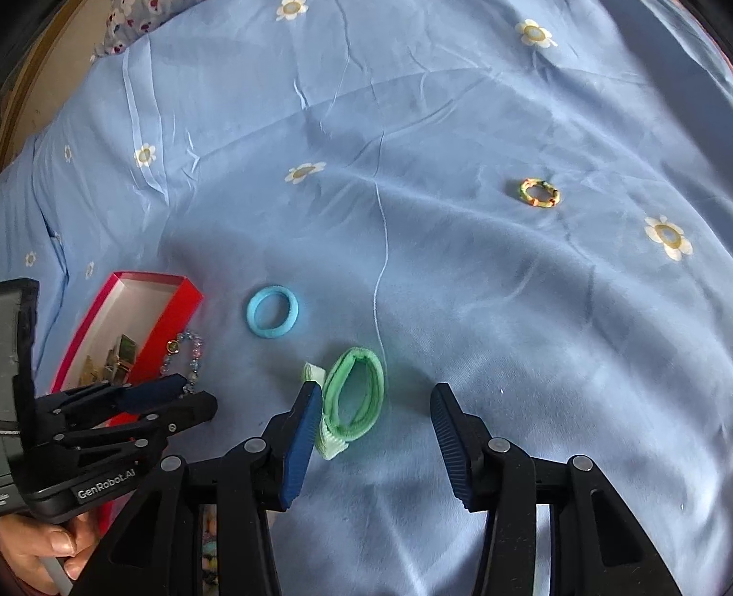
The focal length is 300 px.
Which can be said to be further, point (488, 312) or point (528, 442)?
point (488, 312)

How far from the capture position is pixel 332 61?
0.939 feet

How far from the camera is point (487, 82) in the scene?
0.786 ft

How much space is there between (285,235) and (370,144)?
0.134 meters

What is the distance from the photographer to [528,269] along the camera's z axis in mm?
133

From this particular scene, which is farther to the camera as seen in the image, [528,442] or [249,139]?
[249,139]

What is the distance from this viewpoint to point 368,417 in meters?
0.117

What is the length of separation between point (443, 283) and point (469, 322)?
2.8 cm

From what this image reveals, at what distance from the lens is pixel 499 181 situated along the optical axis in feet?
0.643

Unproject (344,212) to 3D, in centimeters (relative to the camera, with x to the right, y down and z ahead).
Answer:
(-1.6, -6.4, 21.3)

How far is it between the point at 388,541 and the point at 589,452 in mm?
89

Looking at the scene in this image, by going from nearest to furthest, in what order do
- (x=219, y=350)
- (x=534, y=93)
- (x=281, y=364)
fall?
(x=281, y=364) < (x=219, y=350) < (x=534, y=93)

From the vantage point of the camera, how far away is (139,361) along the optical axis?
6.97 inches

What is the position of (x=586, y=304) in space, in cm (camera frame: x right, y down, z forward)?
(10.3, 0.2, 11.0)

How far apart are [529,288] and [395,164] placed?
0.556ft

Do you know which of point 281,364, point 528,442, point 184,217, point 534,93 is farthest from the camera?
point 184,217

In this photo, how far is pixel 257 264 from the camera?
0.684 ft

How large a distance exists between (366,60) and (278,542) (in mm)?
444

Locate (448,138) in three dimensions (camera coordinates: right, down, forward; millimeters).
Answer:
(76, -151, 242)

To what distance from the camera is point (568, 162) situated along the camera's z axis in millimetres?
192

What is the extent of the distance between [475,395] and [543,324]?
0.046m

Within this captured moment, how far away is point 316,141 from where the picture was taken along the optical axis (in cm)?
30.4
